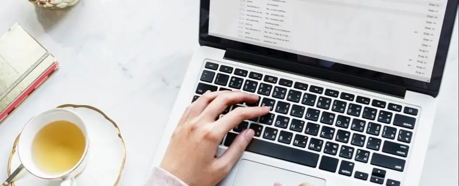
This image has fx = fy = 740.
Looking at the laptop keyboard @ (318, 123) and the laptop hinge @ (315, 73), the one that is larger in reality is the laptop keyboard.
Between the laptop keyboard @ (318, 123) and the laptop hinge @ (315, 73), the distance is 7.0 centimetres.
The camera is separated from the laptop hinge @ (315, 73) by 93.9 centimetres.
